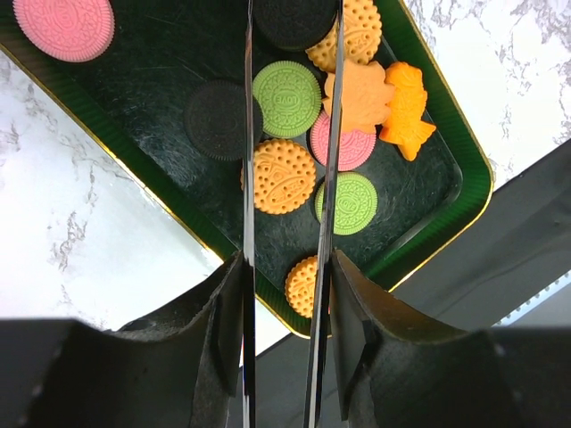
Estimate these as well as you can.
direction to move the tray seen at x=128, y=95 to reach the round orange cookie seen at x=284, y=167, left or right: right
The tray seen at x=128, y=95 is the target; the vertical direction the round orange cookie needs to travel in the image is up.
